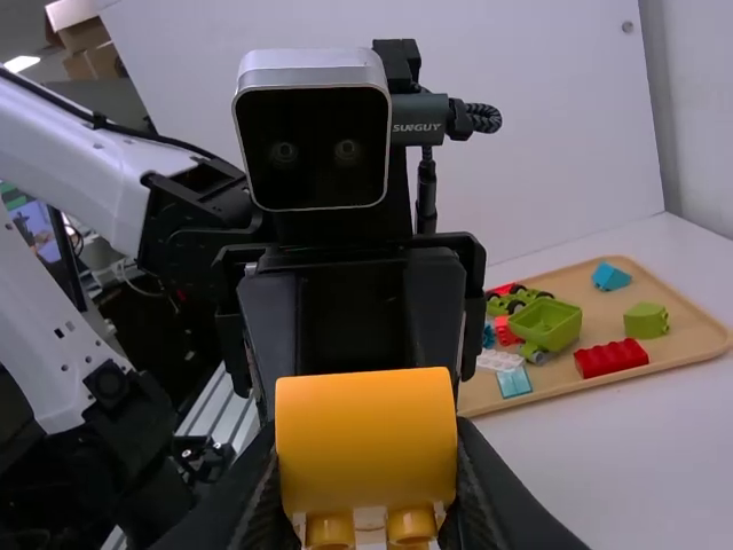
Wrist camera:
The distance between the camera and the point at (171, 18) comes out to 665 mm.
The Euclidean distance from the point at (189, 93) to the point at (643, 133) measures 726 mm.
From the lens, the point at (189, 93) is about 712 mm away.
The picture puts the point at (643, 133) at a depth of 709 mm.
